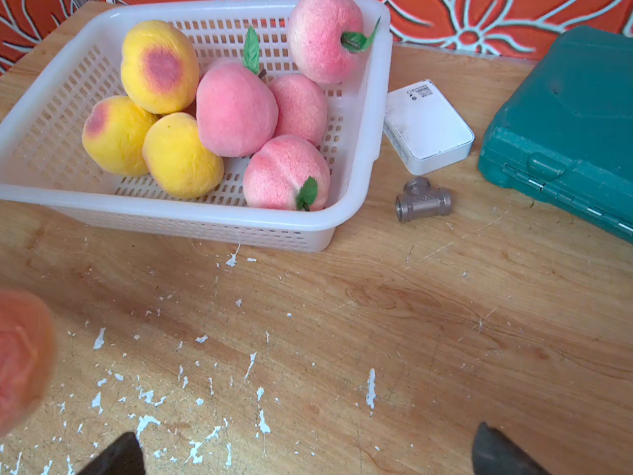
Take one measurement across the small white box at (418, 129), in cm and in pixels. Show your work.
Real size ≈ 7.6 cm
Edges: (394, 146), (453, 108)
Size in the image = √((453 - 394)² + (146 - 108)²) = 70 px
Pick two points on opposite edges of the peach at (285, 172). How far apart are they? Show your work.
Real size ≈ 7.5 cm
Edges: (245, 172), (329, 172)
Size in the image = 329 - 245 = 84 px
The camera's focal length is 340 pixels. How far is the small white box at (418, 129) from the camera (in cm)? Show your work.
Depth = focal length · real size / size in the image = 340 · 7.6 / 70 = 36.9 cm
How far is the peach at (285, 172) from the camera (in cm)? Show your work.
Depth = focal length · real size / size in the image = 340 · 7.5 / 84 = 30.4 cm
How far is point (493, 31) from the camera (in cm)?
44.4
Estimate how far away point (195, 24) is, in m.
0.40
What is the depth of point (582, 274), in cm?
29.3
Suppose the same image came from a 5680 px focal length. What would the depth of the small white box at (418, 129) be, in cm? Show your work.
Depth = focal length · real size / size in the image = 5680 · 7.6 / 70 = 616.7 cm
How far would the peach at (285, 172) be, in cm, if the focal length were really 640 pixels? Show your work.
Depth = focal length · real size / size in the image = 640 · 7.5 / 84 = 57.1 cm
